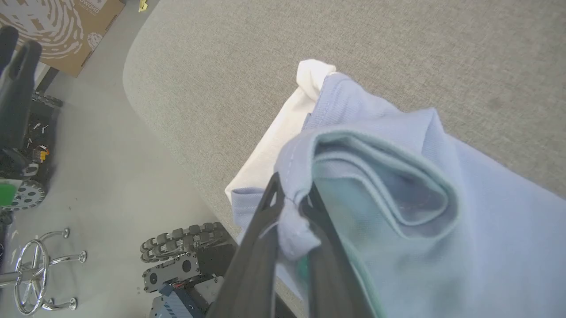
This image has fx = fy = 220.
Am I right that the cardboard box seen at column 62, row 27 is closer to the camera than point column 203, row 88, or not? No
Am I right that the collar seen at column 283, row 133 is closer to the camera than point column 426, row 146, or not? No
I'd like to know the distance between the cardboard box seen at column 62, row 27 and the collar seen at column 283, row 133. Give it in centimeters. Close to 179.5 cm.
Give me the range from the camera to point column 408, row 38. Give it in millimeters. 164 mm or so.
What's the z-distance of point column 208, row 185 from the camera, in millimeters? Depth: 232 mm.
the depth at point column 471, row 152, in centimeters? Close to 13.2 cm.
